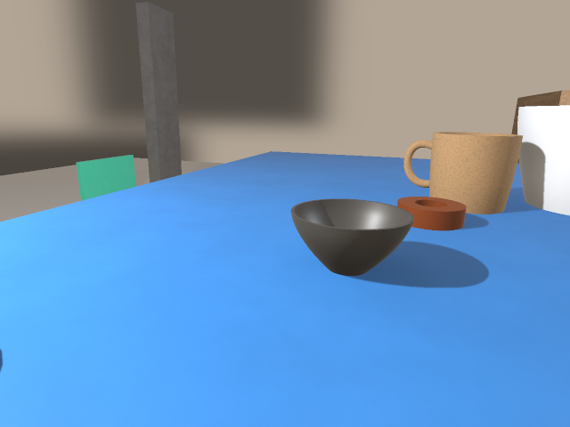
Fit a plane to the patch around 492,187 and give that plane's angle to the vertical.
5°
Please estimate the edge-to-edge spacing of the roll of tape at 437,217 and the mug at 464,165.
1.0 inches
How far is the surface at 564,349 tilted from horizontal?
0°
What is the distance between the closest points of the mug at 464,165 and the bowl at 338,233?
7.1 inches
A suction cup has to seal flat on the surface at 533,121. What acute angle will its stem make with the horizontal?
7°
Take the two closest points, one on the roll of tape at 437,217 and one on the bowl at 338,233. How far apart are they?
3.6 inches
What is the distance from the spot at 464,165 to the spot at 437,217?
3.7 inches
